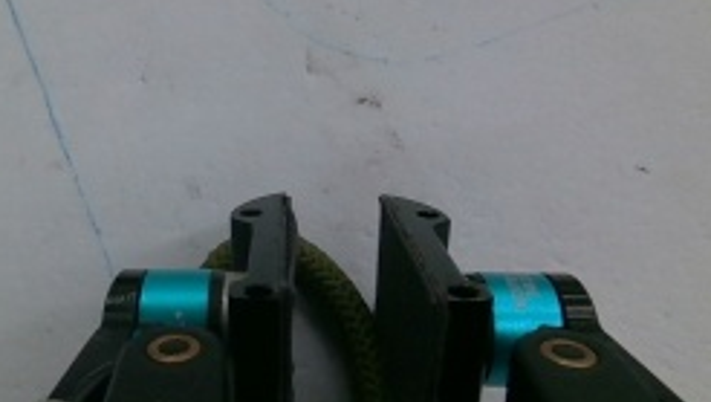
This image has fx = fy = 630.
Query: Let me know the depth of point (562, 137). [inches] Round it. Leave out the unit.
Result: 5
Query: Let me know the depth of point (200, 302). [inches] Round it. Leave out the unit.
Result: 3
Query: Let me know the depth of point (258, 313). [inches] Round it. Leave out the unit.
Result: 3
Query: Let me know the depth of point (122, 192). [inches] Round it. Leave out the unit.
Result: 5
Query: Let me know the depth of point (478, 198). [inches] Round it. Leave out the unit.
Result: 5
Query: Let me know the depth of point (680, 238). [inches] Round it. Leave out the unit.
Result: 5
